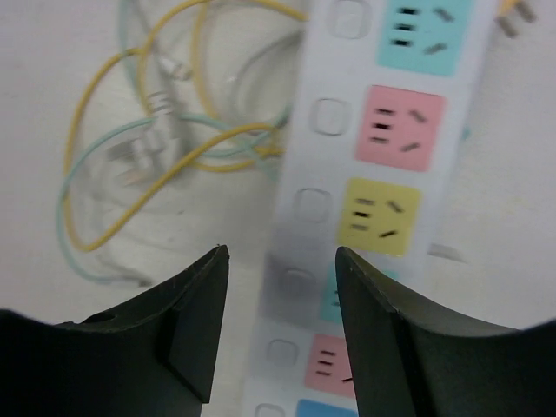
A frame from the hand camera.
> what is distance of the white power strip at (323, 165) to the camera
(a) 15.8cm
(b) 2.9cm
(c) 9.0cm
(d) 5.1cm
(a)
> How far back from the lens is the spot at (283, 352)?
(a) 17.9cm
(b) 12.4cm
(a)
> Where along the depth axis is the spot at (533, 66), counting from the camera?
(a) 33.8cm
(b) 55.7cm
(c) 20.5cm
(c)
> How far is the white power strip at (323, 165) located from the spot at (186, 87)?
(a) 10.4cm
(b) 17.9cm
(a)
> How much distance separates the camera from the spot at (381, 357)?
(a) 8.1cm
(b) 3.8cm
(a)
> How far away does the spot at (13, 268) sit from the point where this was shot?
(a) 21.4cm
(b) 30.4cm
(a)
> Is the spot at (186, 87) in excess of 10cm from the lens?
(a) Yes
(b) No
(a)
